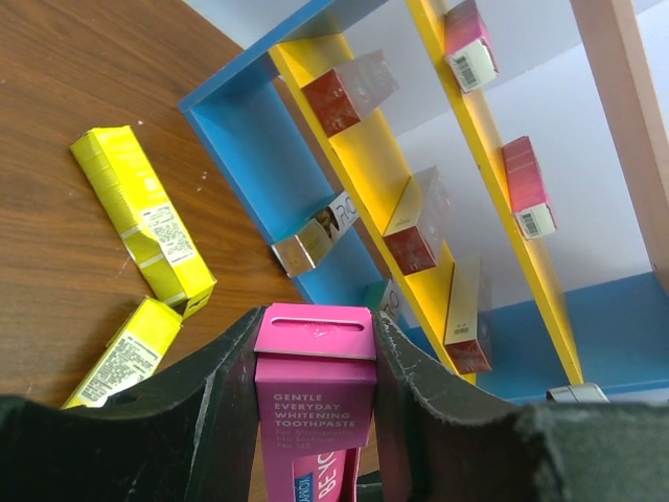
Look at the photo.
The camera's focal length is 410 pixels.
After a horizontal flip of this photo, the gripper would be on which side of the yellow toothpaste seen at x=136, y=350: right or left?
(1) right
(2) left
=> (2)
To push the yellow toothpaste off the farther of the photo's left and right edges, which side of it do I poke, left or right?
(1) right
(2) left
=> (2)
